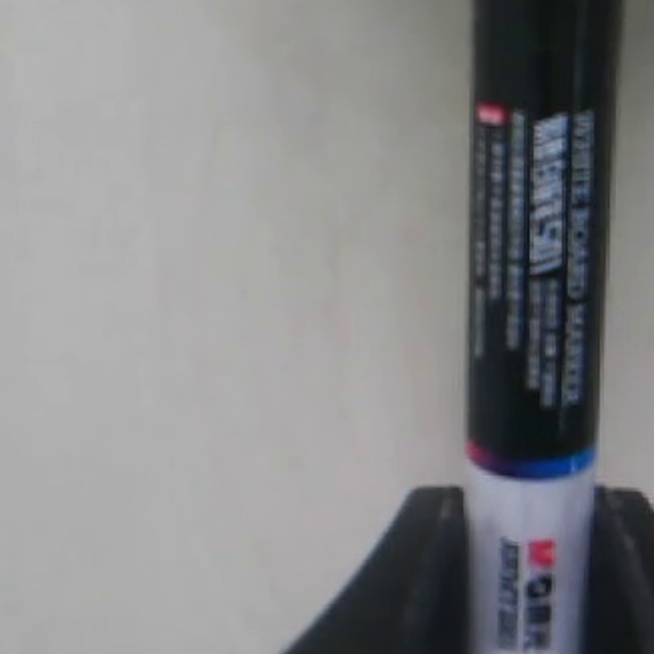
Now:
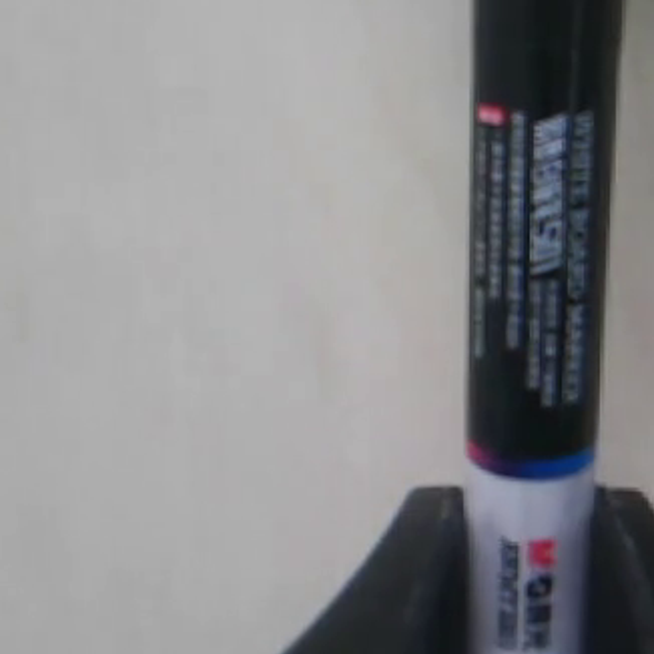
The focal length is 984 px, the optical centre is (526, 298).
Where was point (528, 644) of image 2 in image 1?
moved
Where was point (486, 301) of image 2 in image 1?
moved
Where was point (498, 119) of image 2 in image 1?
moved
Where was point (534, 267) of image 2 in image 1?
moved
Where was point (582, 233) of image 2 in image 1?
moved
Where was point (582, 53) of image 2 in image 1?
moved
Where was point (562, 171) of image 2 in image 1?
moved
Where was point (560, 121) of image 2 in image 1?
moved
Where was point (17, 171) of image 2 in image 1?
out of view
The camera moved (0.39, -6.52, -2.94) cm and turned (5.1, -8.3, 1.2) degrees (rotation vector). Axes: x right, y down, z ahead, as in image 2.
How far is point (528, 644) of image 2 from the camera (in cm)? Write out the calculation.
Same point in image 1: it moved, so can't triangulate
Depth by eye ≈ 10.4 cm
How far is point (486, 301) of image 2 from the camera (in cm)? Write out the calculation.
Same point in image 1: it moved, so can't triangulate
Depth by eye ≈ 9.3 cm
